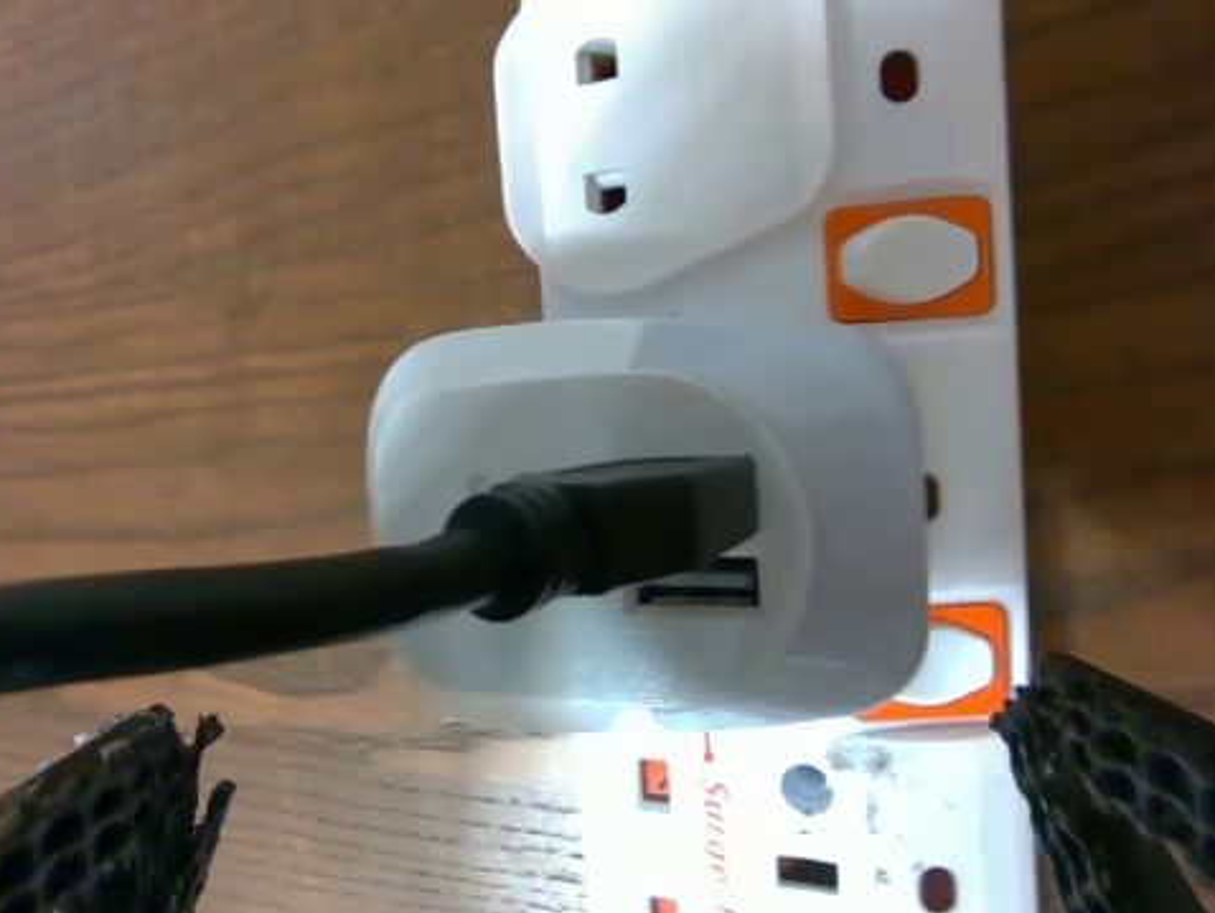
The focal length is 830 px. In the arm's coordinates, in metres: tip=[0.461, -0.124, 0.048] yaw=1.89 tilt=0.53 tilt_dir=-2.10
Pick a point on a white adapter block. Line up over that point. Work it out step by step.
White adapter block: pixel (847, 509)
Spot straight below the gripper: (576, 752)
Error right in the picture ~ 0.030 m
Error up in the picture ~ 0.030 m
Picture right, in the arm's axes = (cos(yaw), sin(yaw)) = (cos(1.89), sin(1.89)) = (-0.314, 0.949)
Picture up, in the arm's axes = (-sin(yaw), cos(yaw)) = (-0.949, -0.314)
Move = error right * picture right + error up * picture up = 0.030 * (-0.314, 0.949) + 0.030 * (-0.949, -0.314) = (-0.038, 0.019) m
New position = tip + move = (0.461, -0.124) + (-0.038, 0.019) = (0.423, -0.105) m
Length of the move = sqrt((-0.038)**2 + 0.019**2) = 0.042 m
Lined up before the move (within 0.02 m)? 0.042 >= 0.02, so no
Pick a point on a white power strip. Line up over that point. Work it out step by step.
White power strip: pixel (926, 102)
Spot straight below the gripper: (576, 752)
Error right in the picture ~ 0.037 m
Error up in the picture ~ 0.080 m
Picture right, in the arm's axes = (cos(yaw), sin(yaw)) = (cos(1.89), sin(1.89)) = (-0.314, 0.949)
Picture up, in the arm's axes = (-sin(yaw), cos(yaw)) = (-0.949, -0.314)
Move = error right * picture right + error up * picture up = 0.037 * (-0.314, 0.949) + 0.080 * (-0.949, -0.314) = (-0.088, 0.010) m
New position = tip + move = (0.461, -0.124) + (-0.088, 0.010) = (0.373, -0.114) m
Length of the move = sqrt((-0.088)**2 + 0.010**2) = 0.089 m
Lined up before the move (within 0.02 m)? 0.089 >= 0.02, so no
